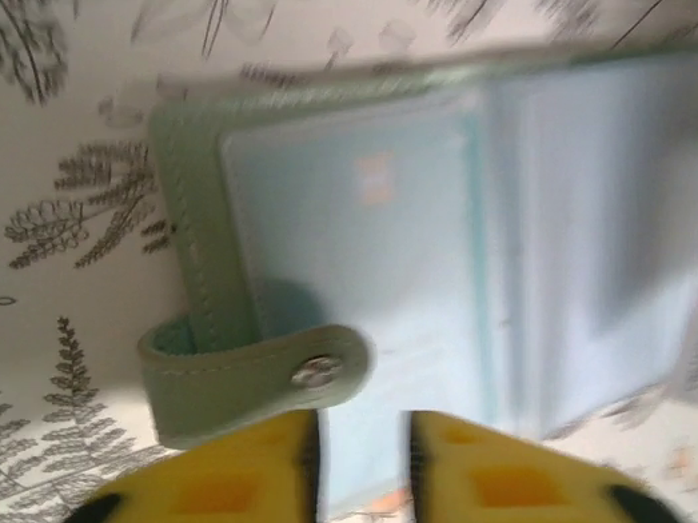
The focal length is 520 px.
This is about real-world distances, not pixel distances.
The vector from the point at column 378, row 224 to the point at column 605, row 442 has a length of 12.3 centimeters.
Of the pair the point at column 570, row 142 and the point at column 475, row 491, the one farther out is the point at column 570, row 142.
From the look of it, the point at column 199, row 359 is 9.5 centimeters from the camera.
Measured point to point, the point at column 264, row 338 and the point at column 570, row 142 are 8.8 centimeters apart.
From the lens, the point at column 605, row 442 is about 17.6 centimeters away.
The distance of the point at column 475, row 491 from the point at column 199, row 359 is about 5.4 centimeters.
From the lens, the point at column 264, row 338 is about 11.0 centimeters away.
